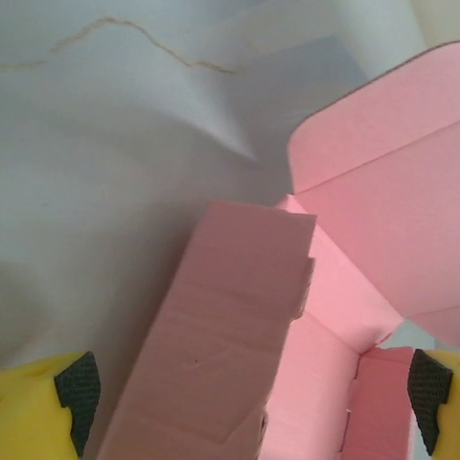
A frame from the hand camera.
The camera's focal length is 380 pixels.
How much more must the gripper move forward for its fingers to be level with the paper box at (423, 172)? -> Around 8.2cm.
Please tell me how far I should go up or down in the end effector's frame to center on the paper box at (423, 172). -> Up: 2.6cm.
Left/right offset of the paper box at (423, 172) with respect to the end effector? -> Right: 7.1cm.
